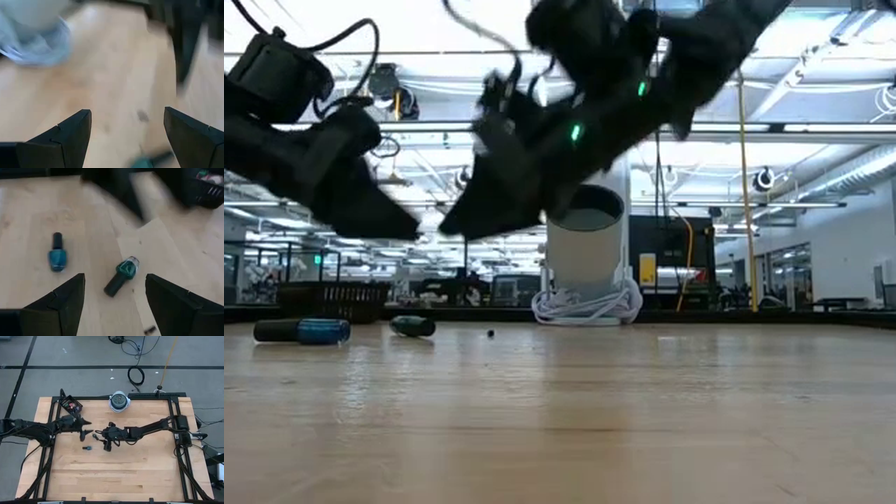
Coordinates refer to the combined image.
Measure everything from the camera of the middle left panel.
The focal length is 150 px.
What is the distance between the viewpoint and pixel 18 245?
0.223 m

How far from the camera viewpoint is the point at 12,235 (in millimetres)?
233

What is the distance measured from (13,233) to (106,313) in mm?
197

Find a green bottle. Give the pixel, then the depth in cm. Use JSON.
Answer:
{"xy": [121, 275], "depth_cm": 19.6}

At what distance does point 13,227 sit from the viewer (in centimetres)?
24.3

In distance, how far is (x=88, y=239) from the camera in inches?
9.58

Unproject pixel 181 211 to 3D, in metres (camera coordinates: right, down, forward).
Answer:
(0.135, -0.079, 0.307)

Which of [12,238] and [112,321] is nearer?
[112,321]

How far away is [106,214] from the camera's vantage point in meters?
0.285

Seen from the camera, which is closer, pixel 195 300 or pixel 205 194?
pixel 195 300

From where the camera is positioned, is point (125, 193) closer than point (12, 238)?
Yes

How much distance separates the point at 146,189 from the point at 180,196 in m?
0.201

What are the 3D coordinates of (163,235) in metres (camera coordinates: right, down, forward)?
(0.086, -0.028, 0.264)

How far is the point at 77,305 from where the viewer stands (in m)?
0.082

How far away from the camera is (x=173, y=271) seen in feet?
0.730

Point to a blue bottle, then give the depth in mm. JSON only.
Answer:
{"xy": [57, 257], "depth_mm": 199}

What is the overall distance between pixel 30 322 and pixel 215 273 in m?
0.255

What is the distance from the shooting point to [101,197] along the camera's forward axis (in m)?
0.313

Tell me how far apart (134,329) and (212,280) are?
0.132 meters
